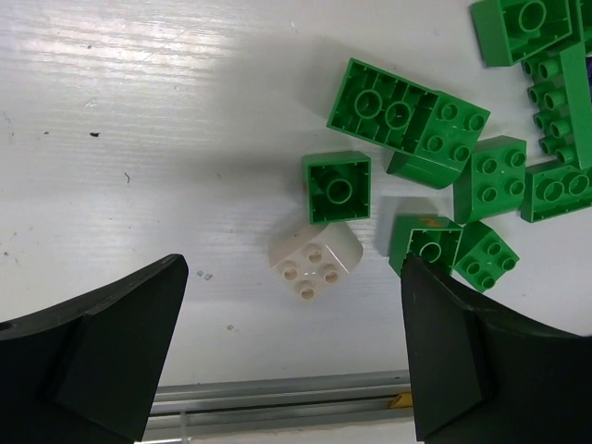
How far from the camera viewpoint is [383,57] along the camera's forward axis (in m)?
0.18

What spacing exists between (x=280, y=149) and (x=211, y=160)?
36mm

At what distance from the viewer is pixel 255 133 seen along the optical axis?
0.18m

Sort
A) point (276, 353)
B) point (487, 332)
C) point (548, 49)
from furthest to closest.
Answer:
point (276, 353) > point (548, 49) > point (487, 332)

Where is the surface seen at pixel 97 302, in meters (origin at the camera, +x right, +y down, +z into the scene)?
(-0.052, 0.020, 0.095)

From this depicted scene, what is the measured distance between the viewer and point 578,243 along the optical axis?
0.24m

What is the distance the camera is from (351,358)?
0.826ft

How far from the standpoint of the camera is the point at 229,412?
263 millimetres

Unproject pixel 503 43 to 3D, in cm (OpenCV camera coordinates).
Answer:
(9.6, -8.4, 16.7)

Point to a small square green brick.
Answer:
(337, 188)

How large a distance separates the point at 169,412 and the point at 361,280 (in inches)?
6.45

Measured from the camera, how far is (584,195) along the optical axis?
22.1 centimetres

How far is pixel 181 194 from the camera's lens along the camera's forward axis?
191 millimetres

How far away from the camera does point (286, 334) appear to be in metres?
0.24

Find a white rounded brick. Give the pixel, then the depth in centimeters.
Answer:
(314, 261), 19.4 centimeters

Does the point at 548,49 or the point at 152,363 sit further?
the point at 548,49

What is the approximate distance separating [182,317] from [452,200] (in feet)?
0.58

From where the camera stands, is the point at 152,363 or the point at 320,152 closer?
the point at 152,363

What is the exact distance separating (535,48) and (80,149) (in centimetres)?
22.2
